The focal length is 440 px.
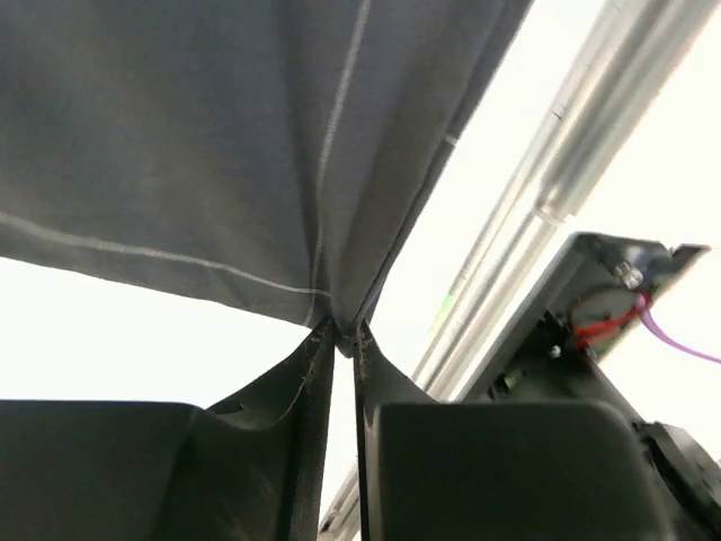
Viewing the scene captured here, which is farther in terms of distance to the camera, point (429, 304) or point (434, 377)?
point (434, 377)

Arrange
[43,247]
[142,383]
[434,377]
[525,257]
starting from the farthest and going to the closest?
[434,377], [525,257], [142,383], [43,247]

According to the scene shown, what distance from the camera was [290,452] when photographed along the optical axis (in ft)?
0.213

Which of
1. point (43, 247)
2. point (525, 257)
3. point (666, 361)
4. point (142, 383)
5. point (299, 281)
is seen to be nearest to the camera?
point (43, 247)

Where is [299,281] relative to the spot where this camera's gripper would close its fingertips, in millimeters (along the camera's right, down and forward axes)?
(-17, -14, 20)

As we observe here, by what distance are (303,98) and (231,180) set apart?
34 millimetres

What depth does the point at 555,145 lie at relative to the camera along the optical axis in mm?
183

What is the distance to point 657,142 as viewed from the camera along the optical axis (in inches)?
7.59

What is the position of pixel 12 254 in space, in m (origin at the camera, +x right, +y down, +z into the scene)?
(-0.107, -0.006, 0.135)

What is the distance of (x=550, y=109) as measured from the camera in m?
0.171

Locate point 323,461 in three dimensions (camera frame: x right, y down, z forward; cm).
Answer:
(-1.0, 4.9, 11.6)

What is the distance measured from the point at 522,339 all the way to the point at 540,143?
121mm

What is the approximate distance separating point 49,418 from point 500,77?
16.2cm

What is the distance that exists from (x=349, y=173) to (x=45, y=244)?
0.318 feet

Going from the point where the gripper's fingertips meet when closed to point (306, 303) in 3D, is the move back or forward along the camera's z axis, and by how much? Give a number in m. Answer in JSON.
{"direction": "forward", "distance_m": 0.028}

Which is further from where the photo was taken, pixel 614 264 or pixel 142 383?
pixel 614 264

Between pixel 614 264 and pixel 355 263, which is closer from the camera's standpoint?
pixel 355 263

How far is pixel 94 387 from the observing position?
0.617 feet

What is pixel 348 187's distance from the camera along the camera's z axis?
0.151 meters

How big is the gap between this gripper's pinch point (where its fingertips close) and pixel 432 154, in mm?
65

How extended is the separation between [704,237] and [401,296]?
190 millimetres

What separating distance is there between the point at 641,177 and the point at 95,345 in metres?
0.250

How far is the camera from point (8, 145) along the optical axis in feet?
0.372

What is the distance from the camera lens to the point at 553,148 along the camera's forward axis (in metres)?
0.184

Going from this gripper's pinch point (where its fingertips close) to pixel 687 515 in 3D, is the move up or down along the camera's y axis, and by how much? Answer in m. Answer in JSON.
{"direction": "down", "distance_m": 0.076}

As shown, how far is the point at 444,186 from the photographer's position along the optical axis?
0.586 feet

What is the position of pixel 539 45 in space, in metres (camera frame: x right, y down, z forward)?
(0.061, -0.079, 0.151)
